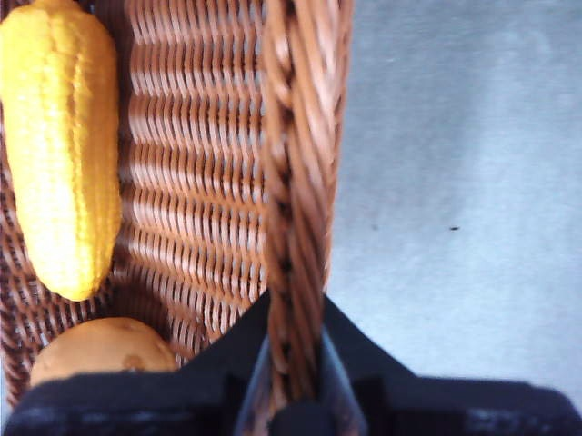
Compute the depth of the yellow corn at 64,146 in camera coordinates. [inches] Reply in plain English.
Estimated at 7.2 inches.
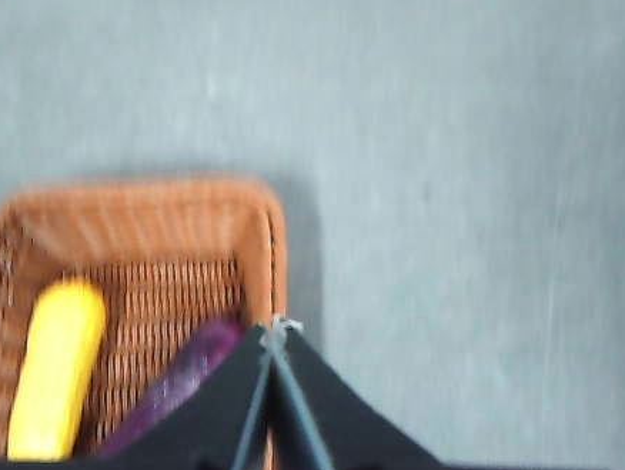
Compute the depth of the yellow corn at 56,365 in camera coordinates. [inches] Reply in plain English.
Estimated at 14.9 inches.
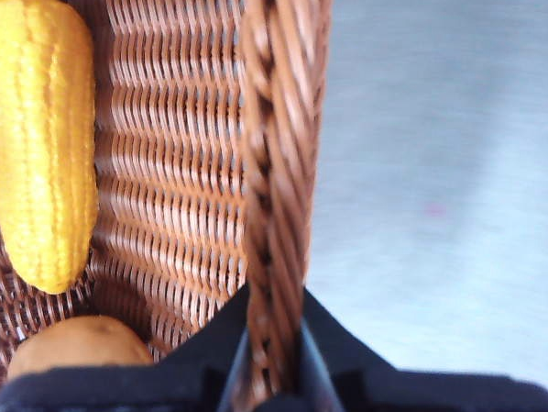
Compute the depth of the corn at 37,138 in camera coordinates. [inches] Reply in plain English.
Estimated at 7.2 inches.
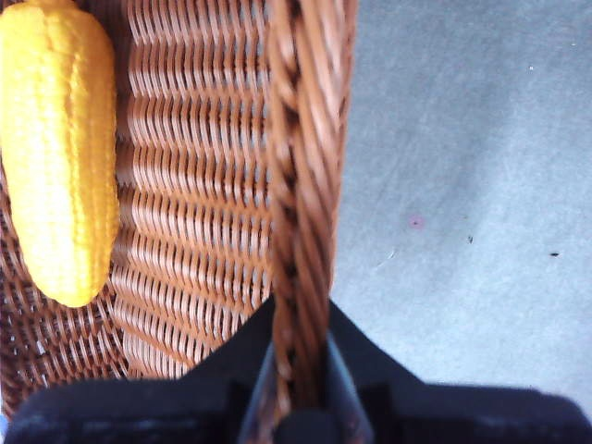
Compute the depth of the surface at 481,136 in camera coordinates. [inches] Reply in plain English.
Estimated at 10.8 inches.
